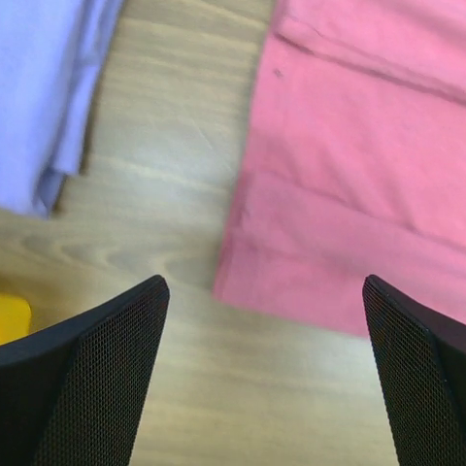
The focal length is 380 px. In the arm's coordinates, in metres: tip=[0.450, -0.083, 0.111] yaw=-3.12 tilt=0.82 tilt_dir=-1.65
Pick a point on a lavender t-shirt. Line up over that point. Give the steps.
Lavender t-shirt: at (15, 87)
Spot straight below the gripper: (254, 253)
Gap right in the picture: about -0.125 m
Gap up in the picture: about 0.092 m
Picture right, in the arm's axes = (cos(yaw), sin(yaw)) = (cos(-3.12), sin(-3.12)) = (-1.000, -0.022)
Picture up, in the arm's axes = (-sin(yaw), cos(yaw)) = (0.022, -1.000)
Move = gap right * picture right + gap up * picture up = -0.125 * (-1.000, -0.022) + 0.092 * (0.022, -1.000) = (0.127, -0.089) m
Target = tip + move = (0.450, -0.083) + (0.127, -0.089) = (0.577, -0.172) m
Distance to move = sqrt(0.127^2 + (-0.089)^2) = 0.155 m
Lined up already (within 0.02 m)? 0.155 >= 0.02, so no
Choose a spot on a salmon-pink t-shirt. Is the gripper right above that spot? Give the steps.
Salmon-pink t-shirt: at (422, 165)
Spot straight below the gripper: (254, 253)
Gap right in the picture: about 0.109 m
Gap up in the picture: about 0.056 m
Picture right, in the arm's axes = (cos(yaw), sin(yaw)) = (cos(-3.12), sin(-3.12)) = (-1.000, -0.022)
Picture up, in the arm's axes = (-sin(yaw), cos(yaw)) = (0.022, -1.000)
Move = gap right * picture right + gap up * picture up = 0.109 * (-1.000, -0.022) + 0.056 * (0.022, -1.000) = (-0.108, -0.058) m
Target = tip + move = (0.450, -0.083) + (-0.108, -0.058) = (0.342, -0.141) m
Distance to move = sqrt((-0.108)^2 + (-0.058)^2) = 0.123 m
Lined up (within 0.02 m)? 0.123 >= 0.02, so no
